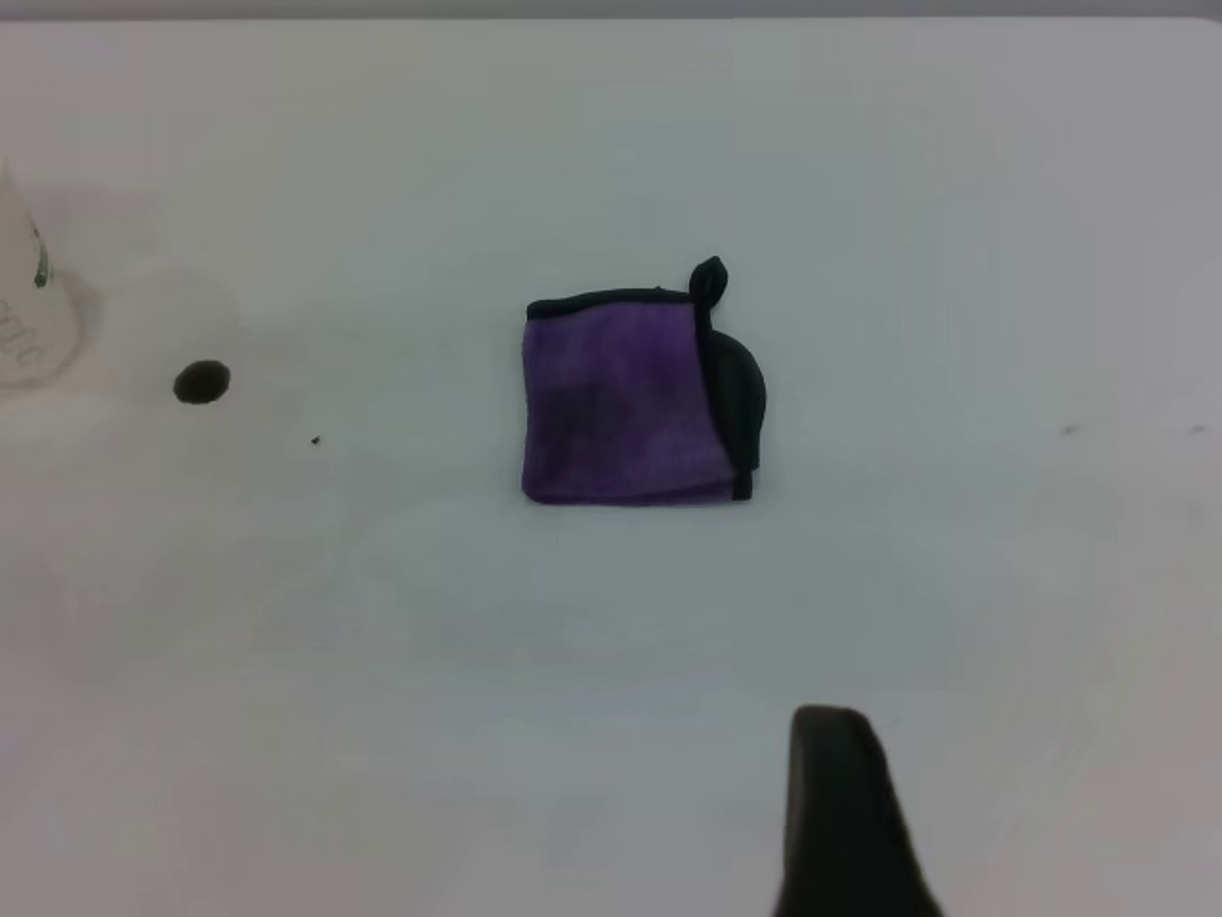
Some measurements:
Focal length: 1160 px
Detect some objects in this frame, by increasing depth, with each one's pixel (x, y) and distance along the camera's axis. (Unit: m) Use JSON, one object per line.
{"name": "purple folded cloth", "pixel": [634, 398], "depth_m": 0.579}
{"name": "small black oval object", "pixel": [203, 383], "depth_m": 0.608}

